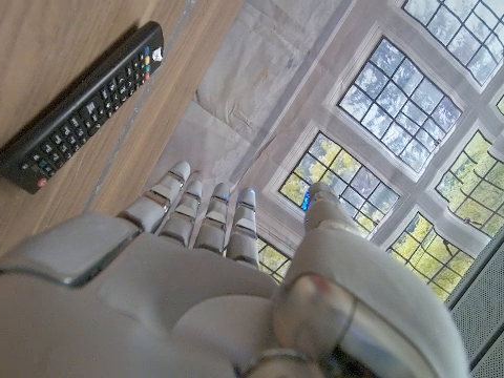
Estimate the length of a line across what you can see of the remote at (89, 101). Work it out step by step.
Actual size ~ 16.3 cm
Edge pixels: (9, 179), (161, 32)
Apparent size = sqrt((161 - 9)**2 + (179 - 32)**2) = 211 px
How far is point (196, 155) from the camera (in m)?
0.566
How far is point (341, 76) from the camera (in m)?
0.535
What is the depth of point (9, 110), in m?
0.141
